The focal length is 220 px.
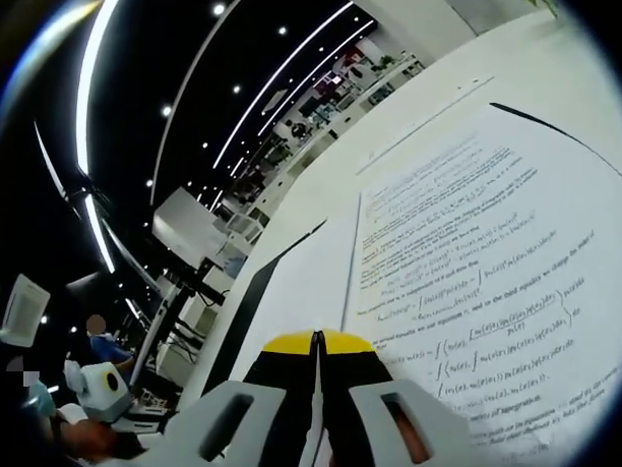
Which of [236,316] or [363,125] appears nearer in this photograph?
[236,316]

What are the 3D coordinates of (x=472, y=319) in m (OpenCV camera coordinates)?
(0.064, 0.034, 0.063)

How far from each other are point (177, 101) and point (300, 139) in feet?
12.25

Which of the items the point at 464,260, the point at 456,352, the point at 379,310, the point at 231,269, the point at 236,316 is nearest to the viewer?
the point at 456,352

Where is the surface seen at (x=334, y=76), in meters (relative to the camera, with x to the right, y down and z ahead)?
(0.531, -3.590, 3.951)

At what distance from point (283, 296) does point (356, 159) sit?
306mm

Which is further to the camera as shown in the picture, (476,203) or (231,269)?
(231,269)

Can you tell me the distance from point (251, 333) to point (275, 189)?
2.49 meters

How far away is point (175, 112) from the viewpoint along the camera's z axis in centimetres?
222.9

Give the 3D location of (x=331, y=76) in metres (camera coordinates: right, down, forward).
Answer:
(0.461, -3.589, 3.955)

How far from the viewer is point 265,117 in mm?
5469

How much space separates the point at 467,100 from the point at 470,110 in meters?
0.04

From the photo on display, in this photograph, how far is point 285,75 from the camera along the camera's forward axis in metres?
4.86

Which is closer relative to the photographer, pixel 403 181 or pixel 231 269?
pixel 403 181

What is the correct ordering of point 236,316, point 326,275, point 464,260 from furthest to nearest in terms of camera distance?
point 236,316
point 326,275
point 464,260

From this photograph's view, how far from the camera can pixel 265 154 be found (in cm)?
536.4

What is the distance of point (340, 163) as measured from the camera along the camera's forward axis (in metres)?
0.49

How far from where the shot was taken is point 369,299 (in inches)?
4.89

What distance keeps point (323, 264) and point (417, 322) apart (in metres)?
0.13

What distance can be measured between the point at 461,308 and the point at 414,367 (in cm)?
3.2

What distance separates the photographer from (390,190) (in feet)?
0.64

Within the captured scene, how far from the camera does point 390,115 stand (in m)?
0.45

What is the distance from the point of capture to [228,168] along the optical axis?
5410 mm
